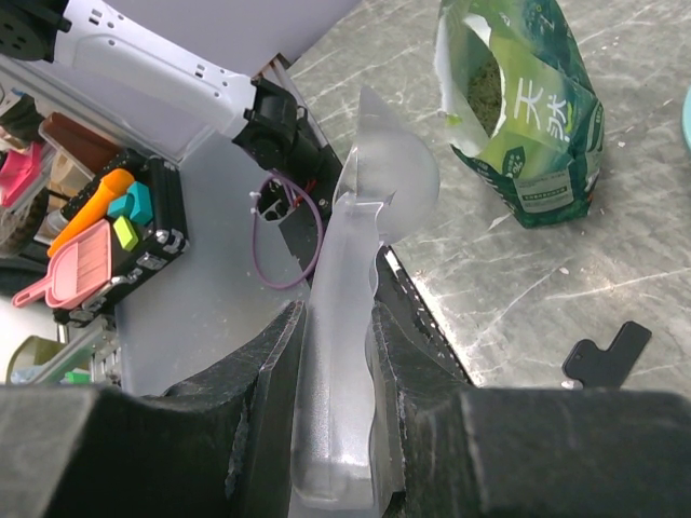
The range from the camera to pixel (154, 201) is 716mm.
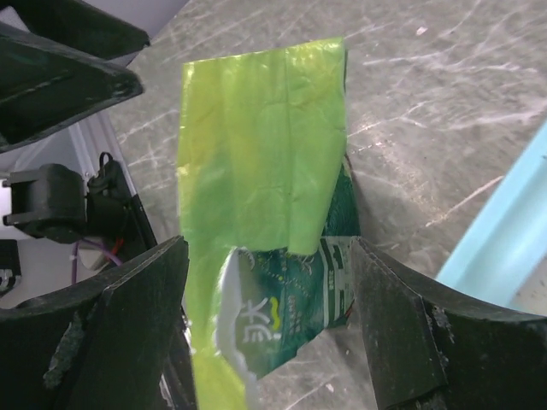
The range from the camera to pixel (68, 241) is 440mm.
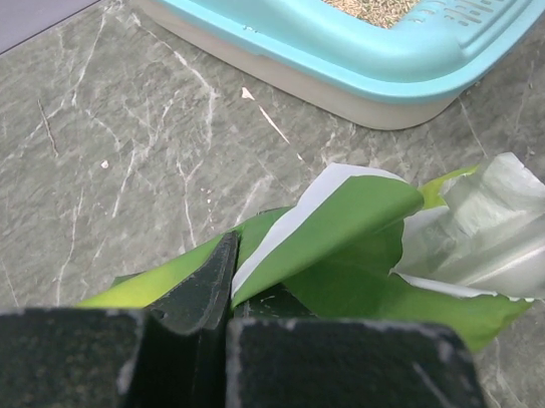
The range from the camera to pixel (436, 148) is 380mm.
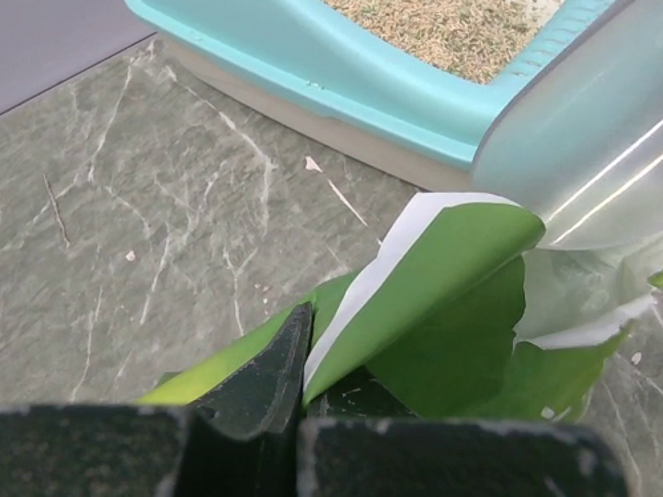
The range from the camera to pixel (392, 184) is 443mm.
